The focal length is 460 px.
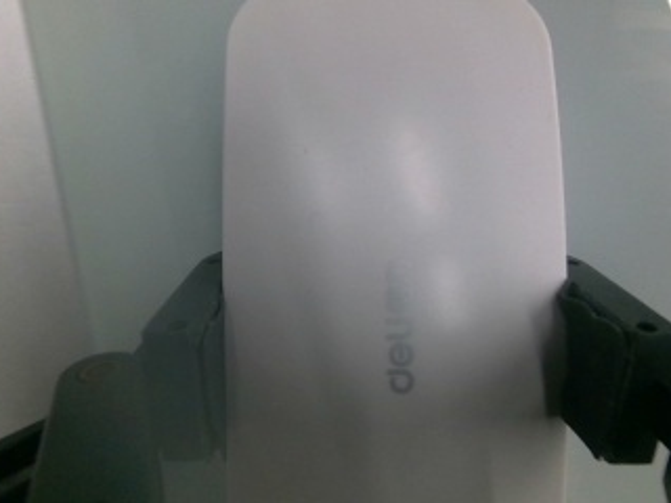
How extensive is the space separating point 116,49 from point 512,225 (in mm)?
117

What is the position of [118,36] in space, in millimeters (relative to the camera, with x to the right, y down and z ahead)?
(-61, -61, 129)

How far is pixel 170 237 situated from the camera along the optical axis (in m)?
0.12

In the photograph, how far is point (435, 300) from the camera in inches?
3.18

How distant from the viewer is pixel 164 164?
12.5 cm

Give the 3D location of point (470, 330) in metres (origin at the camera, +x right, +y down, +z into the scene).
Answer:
(0.024, 0.014, 0.081)

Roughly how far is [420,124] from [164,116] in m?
0.08

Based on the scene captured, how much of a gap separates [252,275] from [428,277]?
1.24 inches

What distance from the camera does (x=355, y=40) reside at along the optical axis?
0.08 m

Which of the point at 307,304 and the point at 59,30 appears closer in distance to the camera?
the point at 307,304

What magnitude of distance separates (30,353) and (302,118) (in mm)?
94

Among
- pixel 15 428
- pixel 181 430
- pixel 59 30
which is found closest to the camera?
pixel 181 430

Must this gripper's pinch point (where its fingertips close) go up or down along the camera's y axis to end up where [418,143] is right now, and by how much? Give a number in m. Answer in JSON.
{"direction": "up", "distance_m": 0.028}

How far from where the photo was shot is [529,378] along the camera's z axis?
8.1cm

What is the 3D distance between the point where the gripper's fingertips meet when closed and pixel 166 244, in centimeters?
5.9

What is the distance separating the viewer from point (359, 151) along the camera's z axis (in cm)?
8.1

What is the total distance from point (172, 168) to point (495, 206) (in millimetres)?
86

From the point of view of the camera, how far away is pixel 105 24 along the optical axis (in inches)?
5.11

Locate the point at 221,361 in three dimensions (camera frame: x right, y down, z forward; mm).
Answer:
(-20, 19, 79)

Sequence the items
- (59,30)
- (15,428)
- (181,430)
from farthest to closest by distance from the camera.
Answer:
1. (59,30)
2. (15,428)
3. (181,430)

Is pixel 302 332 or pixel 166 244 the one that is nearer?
pixel 302 332

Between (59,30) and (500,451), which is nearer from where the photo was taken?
(500,451)

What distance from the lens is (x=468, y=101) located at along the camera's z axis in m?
0.08

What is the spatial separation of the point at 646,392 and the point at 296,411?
57 mm

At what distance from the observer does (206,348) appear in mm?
72

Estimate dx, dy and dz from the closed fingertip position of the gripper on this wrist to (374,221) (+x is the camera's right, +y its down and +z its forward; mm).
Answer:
(-4, -14, -31)

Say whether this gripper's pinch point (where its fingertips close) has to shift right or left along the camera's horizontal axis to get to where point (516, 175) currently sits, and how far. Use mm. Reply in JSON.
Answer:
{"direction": "right", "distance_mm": 22}
